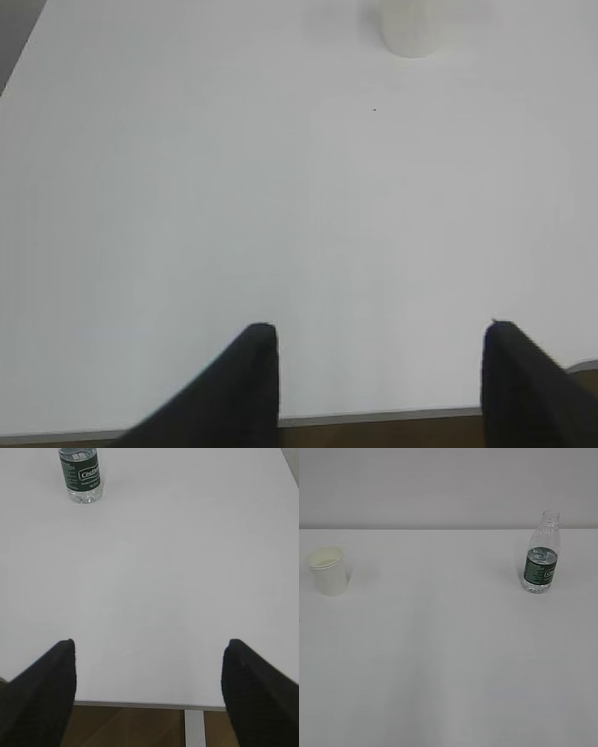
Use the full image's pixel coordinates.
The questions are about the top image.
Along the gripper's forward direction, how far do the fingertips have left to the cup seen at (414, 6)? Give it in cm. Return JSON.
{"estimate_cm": 42.4}

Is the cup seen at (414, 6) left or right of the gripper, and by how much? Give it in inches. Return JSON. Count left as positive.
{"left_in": -1.3}

